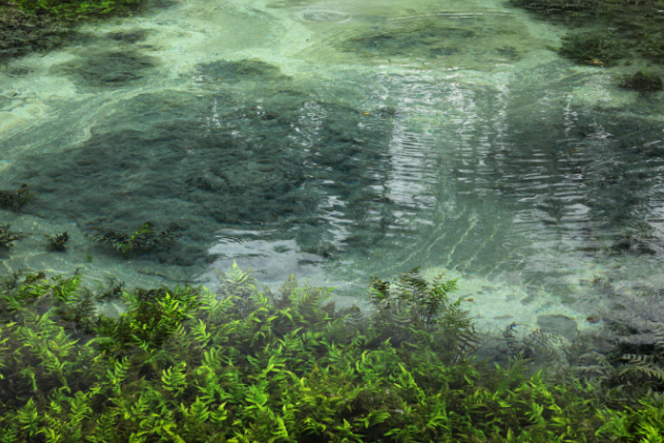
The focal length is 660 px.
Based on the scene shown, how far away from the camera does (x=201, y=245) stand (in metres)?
3.84

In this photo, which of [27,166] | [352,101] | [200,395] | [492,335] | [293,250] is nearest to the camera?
[200,395]

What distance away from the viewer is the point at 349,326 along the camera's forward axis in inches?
126

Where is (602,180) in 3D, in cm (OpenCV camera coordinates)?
(179, -27, 449)

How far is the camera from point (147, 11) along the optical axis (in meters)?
7.44

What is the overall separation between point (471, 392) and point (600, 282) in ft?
3.97

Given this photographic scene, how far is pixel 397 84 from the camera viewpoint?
5.79 m

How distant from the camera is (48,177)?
446 centimetres

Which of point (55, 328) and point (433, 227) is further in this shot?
point (433, 227)

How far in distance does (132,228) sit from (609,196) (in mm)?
3014

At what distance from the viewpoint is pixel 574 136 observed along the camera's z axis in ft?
16.5

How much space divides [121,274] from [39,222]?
32.4 inches

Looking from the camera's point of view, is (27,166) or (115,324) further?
(27,166)

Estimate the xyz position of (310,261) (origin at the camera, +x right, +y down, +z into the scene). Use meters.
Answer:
(-0.12, 0.23, 3.75)

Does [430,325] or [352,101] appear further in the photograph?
[352,101]

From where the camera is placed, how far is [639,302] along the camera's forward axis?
342cm

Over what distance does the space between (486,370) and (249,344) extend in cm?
108

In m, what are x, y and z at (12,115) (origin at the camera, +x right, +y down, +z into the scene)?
(-2.56, -0.85, 5.21)

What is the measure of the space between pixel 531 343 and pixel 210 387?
4.95ft

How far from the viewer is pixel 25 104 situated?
539cm

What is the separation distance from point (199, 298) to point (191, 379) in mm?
604

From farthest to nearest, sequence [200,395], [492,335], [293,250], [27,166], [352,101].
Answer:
[352,101]
[27,166]
[293,250]
[492,335]
[200,395]

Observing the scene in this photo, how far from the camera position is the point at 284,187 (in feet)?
14.3
